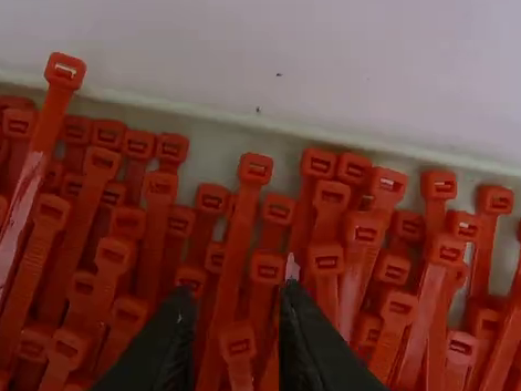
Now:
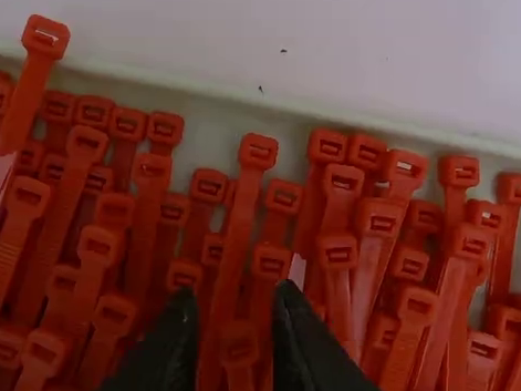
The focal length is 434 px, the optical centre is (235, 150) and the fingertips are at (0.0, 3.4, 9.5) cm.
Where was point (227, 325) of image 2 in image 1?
[228, 323]
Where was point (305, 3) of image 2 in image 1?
[299, 30]
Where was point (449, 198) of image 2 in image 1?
[429, 210]
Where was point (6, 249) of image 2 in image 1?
[32, 258]
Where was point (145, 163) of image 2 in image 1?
[154, 180]
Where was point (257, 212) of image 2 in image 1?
[254, 223]
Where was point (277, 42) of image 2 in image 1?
[272, 66]
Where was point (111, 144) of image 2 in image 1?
[123, 163]
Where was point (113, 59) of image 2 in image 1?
[124, 85]
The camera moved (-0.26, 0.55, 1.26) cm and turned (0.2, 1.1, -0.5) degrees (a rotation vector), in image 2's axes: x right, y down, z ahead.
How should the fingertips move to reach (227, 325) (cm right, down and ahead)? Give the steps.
Match in image 1: (228, 323)
Lens distortion: small
With the camera's turn undone = (228, 323) rotated by (-0.2, -1.1, 0.5) degrees = (218, 325)
Parallax in x = 218 - 227 = -9 px, too small to triangulate
Depth ≈ 10.3 cm
Right of the camera = (x - centre x) · depth / focal length = (227 - 235) · 10.3 / 434 = -0.2 cm
Down from the camera = (y - centre y) · depth / focal length = (325 - 150) · 10.3 / 434 = 4.2 cm
Offset = (right, down, depth) - fingertips = (-0.2, 4.2, 10.3) - (0.0, 3.4, 9.5) = (-0.2, 0.8, 0.8) cm
Would closing now pinch that exact spot? maybe
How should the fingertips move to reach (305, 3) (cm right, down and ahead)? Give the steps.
Match in image 1: (299, 30)
Lens distortion: small
With the camera's turn undone = (299, 30) rotated by (-0.2, -1.1, 0.5) degrees = (291, 32)
Parallax in y = 32 - 3 = 29 px
Pixels from centre = 32 - 150 = -118 px
Depth = (focal length · move down - pixels from centre · move ahead) / parallax = (434 · 0.55 - (-118) · 1.26) / 29 = (238.7 - (-148.68)) / 29 = 387.38 / 29 = 13.4 cm
Right of the camera = (x - centre x) · depth / focal length = (305 - 235) · 13.4 / 434 = 2.2 cm
Down from the camera = (y - centre y) · depth / focal length = (3 - 150) · 13.4 / 434 = -4.5 cm
Offset = (right, down, depth) - fingertips = (2.2, -4.5, 13.4) - (0.0, 3.4, 9.5) = (2.2, -7.9, 3.9) cm
Would closing now pinch that exact spot? no
